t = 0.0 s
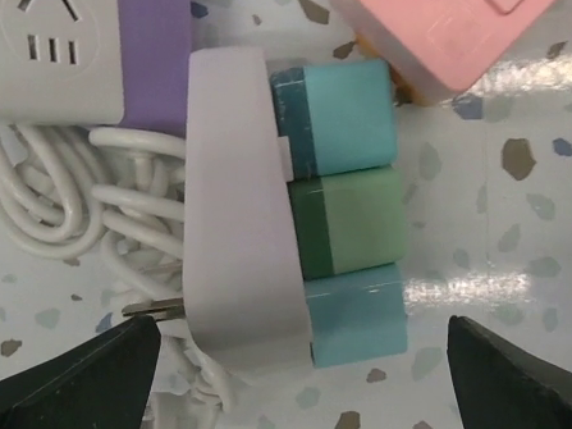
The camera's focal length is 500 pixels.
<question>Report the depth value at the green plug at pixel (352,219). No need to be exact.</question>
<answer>approximately 0.20 metres</answer>
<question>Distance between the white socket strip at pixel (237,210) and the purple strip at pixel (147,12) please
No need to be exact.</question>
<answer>approximately 0.10 metres</answer>
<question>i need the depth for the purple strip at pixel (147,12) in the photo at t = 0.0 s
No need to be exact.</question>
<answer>approximately 0.20 metres</answer>
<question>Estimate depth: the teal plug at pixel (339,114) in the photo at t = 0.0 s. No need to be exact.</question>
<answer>approximately 0.19 metres</answer>
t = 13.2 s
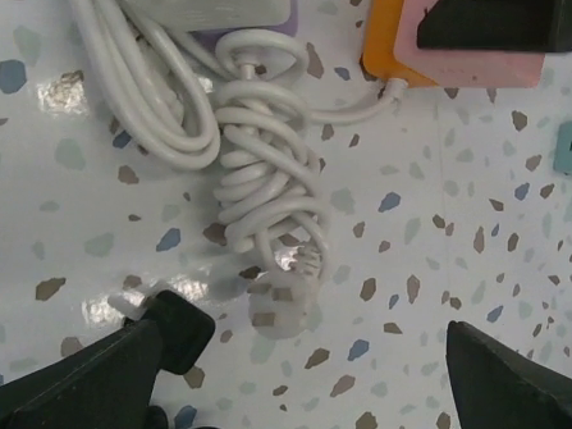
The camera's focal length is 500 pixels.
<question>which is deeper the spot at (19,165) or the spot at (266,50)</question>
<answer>the spot at (266,50)</answer>
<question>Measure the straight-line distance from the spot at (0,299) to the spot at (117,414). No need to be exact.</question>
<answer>approximately 0.16 metres</answer>
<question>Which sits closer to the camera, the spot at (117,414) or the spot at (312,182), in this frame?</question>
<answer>the spot at (117,414)</answer>
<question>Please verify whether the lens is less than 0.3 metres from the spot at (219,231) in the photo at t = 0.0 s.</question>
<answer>yes</answer>
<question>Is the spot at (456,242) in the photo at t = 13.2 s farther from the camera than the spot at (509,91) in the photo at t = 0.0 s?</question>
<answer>yes</answer>
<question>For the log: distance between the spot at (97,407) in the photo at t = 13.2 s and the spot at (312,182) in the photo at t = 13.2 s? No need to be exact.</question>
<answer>approximately 0.16 metres</answer>
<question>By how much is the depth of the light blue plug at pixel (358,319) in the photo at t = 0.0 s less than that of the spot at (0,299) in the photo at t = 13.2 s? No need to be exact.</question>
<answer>0.04 metres</answer>
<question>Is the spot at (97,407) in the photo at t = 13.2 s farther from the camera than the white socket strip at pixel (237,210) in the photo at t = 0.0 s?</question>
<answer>no</answer>
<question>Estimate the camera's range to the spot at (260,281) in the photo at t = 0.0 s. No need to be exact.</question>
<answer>approximately 0.13 metres</answer>
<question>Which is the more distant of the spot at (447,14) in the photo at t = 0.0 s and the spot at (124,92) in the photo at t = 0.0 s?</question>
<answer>the spot at (124,92) in the photo at t = 0.0 s</answer>
